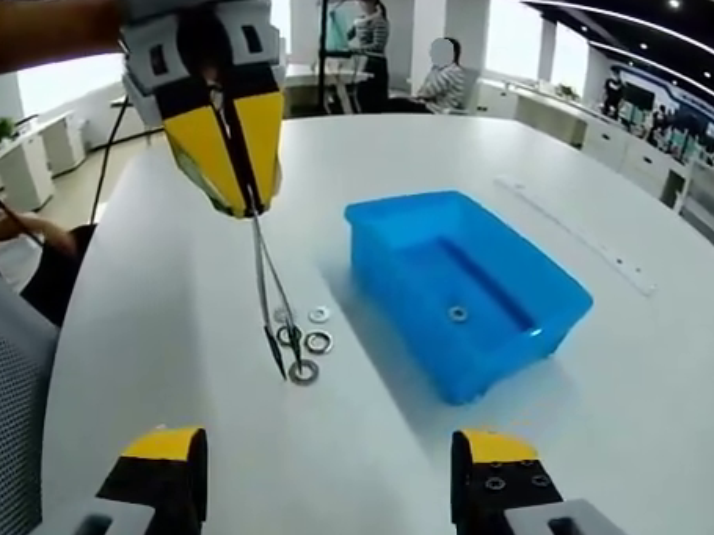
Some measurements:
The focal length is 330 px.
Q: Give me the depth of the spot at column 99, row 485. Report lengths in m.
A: That's 0.112m.
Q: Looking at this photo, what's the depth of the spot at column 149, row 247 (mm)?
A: The camera is 295mm from the spot at column 149, row 247.
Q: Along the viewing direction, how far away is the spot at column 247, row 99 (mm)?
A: I'd estimate 116mm.
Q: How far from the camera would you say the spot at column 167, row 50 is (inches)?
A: Around 4.4in.
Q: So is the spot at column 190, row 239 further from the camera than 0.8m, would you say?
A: no
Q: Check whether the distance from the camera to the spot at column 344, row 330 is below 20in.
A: yes
